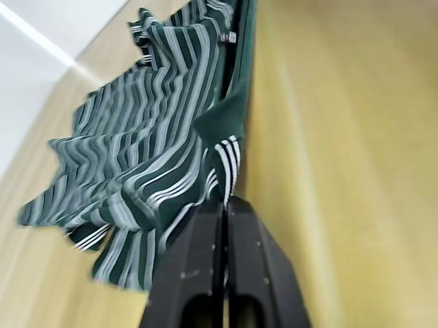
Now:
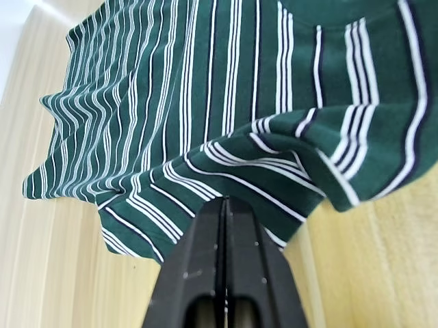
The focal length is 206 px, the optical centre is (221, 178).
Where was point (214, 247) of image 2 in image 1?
on the gripper
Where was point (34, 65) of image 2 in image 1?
[57, 121]
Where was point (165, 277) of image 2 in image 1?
on the gripper
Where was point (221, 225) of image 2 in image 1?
on the gripper
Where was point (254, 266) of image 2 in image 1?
on the gripper
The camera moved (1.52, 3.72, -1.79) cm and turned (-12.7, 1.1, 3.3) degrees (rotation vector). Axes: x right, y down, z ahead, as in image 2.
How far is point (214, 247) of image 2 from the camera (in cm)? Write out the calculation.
Same point in image 1: it moves with the camera, so can't triangulate
Depth by eye: about 6.3 cm
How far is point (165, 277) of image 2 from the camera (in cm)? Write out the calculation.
Same point in image 1: it moves with the camera, so can't triangulate
Depth by eye: about 5.6 cm
